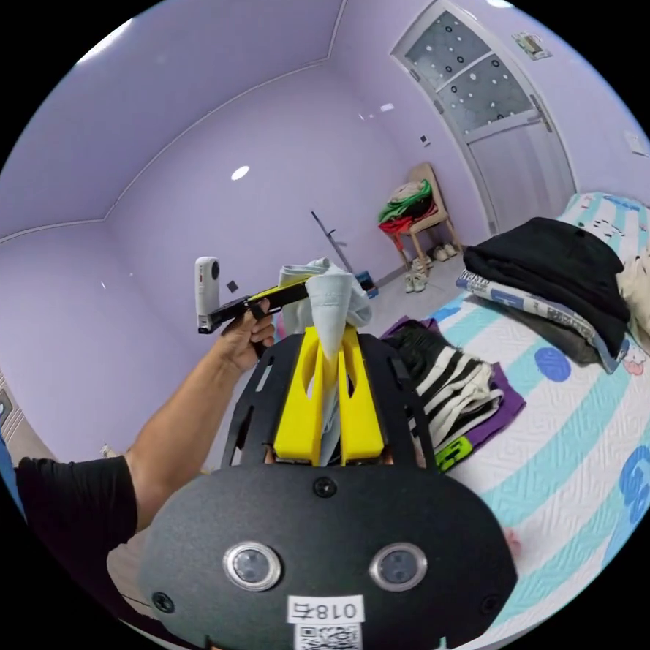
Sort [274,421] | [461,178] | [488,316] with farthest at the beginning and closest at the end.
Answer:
1. [461,178]
2. [488,316]
3. [274,421]

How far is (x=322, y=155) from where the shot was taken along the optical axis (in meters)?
1.671

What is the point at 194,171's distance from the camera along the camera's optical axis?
1584 millimetres

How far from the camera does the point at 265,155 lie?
5.332ft

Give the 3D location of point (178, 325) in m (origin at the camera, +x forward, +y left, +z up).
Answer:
(2.161, 1.790, 0.009)

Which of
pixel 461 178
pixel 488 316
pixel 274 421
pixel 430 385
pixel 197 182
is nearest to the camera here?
pixel 274 421

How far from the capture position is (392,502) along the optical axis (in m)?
0.039

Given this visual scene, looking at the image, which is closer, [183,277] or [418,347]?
[418,347]

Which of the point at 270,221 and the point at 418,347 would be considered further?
the point at 270,221

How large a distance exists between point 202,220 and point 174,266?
1.974ft

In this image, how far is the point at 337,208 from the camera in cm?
188.0

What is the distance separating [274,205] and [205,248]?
0.853m

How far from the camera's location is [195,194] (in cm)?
168.0

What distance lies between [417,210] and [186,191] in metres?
2.321

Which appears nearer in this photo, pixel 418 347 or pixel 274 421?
pixel 274 421

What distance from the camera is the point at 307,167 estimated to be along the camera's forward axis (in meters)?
1.708

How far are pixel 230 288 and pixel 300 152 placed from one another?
1.589 meters

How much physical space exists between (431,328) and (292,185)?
207.6 centimetres

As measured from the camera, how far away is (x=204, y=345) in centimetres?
229.6

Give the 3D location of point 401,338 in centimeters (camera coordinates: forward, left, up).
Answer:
(31.2, -12.0, -2.2)

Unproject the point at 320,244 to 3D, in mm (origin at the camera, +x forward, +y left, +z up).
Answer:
(1999, 47, 809)

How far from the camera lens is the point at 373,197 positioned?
1855 mm

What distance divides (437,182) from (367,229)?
2.822ft
